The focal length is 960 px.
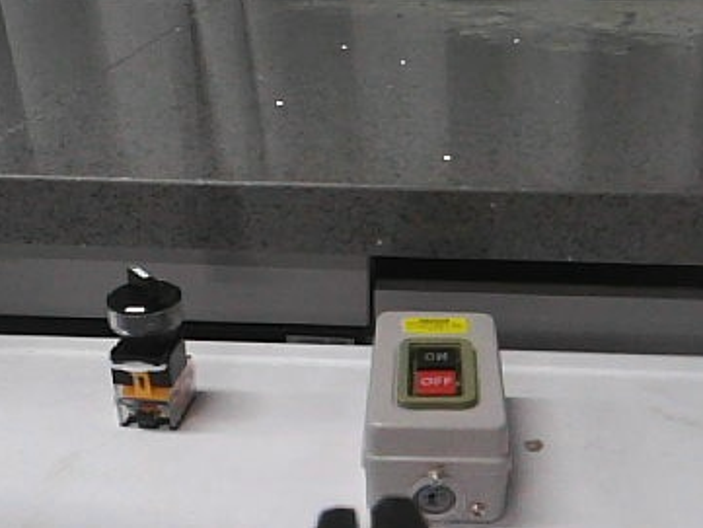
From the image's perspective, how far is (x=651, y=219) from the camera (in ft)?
1.58

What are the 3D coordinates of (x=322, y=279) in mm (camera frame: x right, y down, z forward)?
(-16, 9, 531)

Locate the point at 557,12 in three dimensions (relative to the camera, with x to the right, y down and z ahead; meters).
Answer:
(0.206, -0.250, 0.975)

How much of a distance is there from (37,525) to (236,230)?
0.18 meters

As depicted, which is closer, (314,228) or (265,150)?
(314,228)

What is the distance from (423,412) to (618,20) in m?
0.67

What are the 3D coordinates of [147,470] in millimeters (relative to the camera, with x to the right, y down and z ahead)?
(-92, 93, 430)

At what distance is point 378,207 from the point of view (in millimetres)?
494

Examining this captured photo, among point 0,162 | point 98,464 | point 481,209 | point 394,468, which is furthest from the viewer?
point 0,162

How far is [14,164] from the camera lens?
528mm

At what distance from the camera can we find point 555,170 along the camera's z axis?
51.5cm

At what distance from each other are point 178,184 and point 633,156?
0.819 ft

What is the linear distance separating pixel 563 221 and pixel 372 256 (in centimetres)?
9.9

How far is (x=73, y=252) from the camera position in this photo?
52.8 centimetres

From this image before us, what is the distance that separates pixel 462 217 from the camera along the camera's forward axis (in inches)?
19.37

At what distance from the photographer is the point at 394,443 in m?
0.38

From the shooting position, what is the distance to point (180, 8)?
1003 millimetres

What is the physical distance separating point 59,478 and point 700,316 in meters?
0.34

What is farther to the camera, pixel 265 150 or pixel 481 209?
pixel 265 150

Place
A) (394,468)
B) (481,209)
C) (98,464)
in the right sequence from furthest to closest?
(481,209), (98,464), (394,468)

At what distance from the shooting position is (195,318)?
54.7 centimetres

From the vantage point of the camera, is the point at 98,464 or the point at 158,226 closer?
the point at 98,464

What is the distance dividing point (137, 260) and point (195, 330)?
2.13 inches
